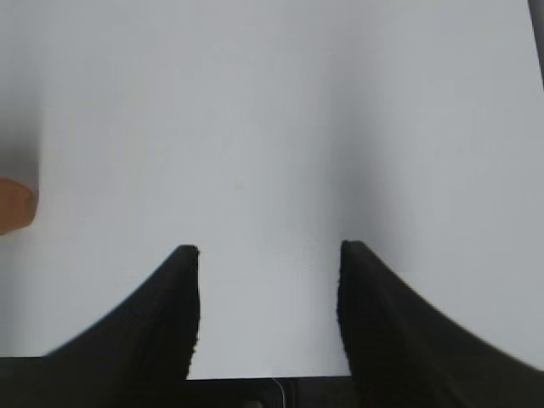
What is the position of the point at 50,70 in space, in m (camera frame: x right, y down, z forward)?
(-0.250, -0.132, 0.470)

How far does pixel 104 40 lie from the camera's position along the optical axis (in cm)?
47.1

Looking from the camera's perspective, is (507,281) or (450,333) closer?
(450,333)

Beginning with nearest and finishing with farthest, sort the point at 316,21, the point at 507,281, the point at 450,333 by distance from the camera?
the point at 450,333, the point at 507,281, the point at 316,21

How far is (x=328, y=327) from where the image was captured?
1.338 feet

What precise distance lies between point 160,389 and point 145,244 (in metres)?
0.368

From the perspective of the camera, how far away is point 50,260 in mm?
438

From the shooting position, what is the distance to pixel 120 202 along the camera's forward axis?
441 millimetres

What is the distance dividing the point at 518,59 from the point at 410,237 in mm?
218

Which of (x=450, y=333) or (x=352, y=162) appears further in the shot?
(x=352, y=162)

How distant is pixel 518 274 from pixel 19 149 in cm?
53.0

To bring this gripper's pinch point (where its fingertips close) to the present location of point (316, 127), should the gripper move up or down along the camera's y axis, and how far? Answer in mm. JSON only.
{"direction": "up", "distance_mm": 89}

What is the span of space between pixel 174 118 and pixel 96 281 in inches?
7.40

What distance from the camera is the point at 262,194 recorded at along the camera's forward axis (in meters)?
0.432

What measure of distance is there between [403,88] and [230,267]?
10.14 inches

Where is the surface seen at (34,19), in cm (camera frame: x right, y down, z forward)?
(-27.4, -19.3, 48.1)

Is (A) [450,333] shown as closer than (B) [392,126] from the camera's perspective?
Yes

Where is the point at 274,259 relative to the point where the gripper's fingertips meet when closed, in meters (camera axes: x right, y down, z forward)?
(0.001, 0.047, 0.300)

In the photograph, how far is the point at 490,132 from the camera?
42.5 centimetres

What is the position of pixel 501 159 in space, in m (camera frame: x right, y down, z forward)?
(0.227, -0.029, 0.420)

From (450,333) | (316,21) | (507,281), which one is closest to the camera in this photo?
(450,333)

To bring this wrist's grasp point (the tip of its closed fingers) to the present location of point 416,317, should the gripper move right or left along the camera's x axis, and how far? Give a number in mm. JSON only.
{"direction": "right", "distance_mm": 28}

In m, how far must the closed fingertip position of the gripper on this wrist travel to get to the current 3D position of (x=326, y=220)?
0.307

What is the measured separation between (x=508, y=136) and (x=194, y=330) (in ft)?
1.354

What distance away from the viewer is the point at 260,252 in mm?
423

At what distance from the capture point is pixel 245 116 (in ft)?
1.463

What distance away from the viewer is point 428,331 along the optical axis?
0.076 meters
